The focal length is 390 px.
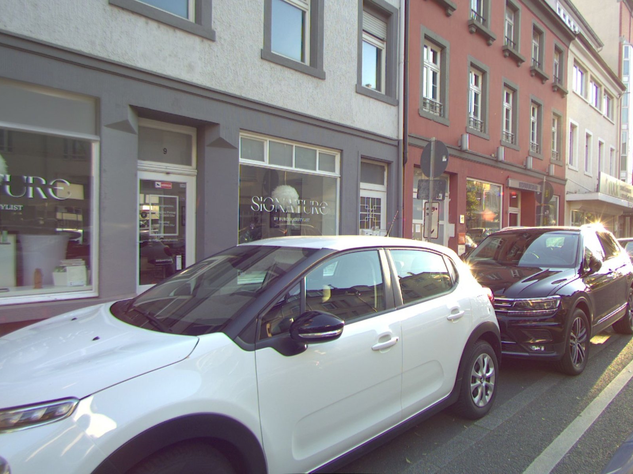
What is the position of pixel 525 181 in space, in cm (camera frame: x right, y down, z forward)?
(744, -188, 1365)

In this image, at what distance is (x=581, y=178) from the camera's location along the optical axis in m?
18.2

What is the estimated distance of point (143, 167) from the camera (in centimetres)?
616

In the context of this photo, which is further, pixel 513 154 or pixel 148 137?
pixel 513 154

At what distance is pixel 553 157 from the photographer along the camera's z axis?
1580 centimetres

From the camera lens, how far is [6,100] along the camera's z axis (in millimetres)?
4767

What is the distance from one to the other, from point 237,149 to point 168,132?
1.13 m

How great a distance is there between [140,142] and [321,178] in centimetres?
407

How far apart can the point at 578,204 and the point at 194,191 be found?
17615 mm

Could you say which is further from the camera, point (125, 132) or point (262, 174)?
point (262, 174)

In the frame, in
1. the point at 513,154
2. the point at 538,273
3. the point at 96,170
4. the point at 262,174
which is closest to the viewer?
the point at 538,273

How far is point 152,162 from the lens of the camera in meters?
6.23

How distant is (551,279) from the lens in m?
4.14

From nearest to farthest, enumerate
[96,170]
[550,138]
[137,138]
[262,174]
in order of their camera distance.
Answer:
[96,170], [137,138], [262,174], [550,138]

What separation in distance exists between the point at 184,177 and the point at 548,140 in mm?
14751

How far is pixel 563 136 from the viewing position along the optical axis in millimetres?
16565

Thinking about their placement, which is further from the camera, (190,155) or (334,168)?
(334,168)

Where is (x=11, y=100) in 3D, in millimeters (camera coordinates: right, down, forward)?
(-3593, -1548, 4777)

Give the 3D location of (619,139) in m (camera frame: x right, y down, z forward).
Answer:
(18.34, -5.67, 22.89)

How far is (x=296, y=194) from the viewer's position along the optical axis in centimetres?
757

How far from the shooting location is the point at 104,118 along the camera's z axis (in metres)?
5.28

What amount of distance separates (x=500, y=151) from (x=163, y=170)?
10.4 metres

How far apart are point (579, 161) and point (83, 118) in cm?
2023
